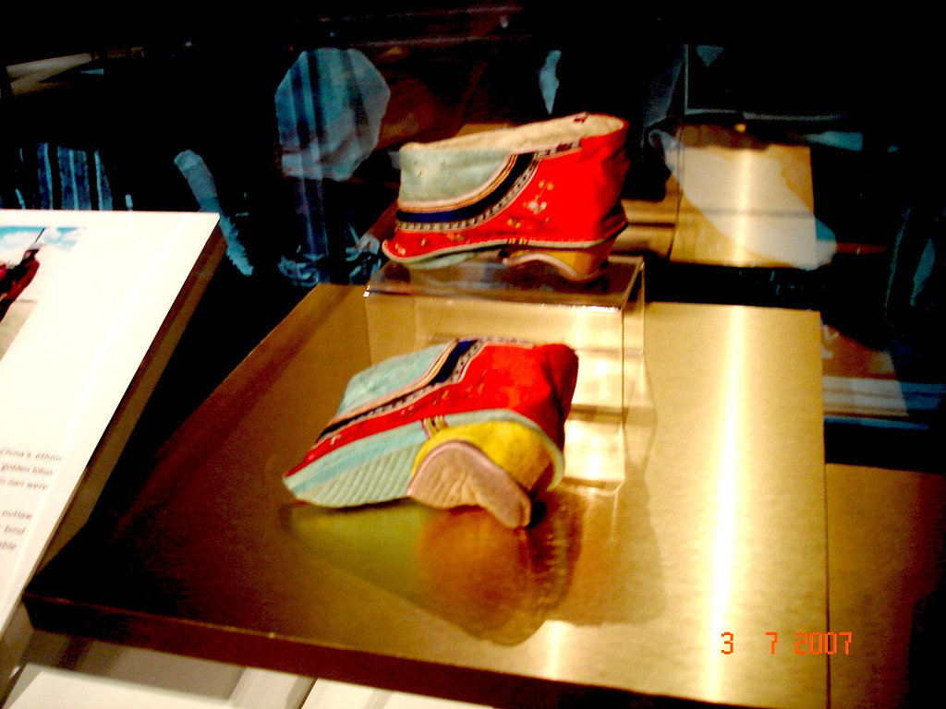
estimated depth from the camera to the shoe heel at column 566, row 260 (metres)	0.45
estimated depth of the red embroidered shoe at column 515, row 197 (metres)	0.45
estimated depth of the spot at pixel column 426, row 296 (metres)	0.47
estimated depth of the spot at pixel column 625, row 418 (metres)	0.39
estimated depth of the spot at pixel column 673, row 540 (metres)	0.33
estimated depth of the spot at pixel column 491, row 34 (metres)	0.46
